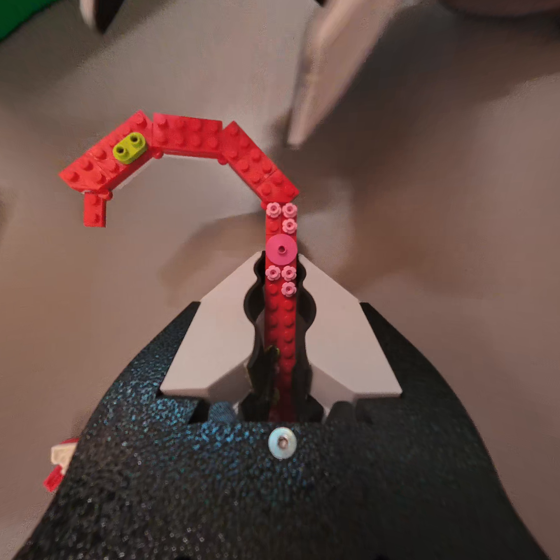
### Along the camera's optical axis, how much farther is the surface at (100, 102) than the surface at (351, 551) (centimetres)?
14.8

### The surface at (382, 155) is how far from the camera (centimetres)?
15.9

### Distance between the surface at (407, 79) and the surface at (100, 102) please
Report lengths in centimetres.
23.1

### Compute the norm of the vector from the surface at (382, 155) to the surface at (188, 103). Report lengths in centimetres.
14.8

